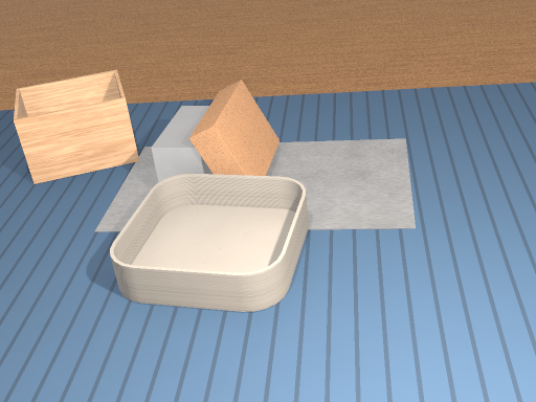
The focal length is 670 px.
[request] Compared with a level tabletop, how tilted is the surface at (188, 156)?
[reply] 90 deg.
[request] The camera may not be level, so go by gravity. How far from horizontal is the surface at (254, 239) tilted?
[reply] 0 deg.
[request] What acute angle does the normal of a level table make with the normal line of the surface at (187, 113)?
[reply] 0 deg.
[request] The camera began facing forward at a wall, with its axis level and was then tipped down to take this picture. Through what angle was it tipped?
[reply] 32 deg.
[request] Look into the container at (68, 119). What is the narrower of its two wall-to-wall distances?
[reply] 12.6 cm.
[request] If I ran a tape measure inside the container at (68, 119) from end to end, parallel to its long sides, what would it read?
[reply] 15.5 cm.
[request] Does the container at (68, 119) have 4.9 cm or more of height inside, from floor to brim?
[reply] Yep.
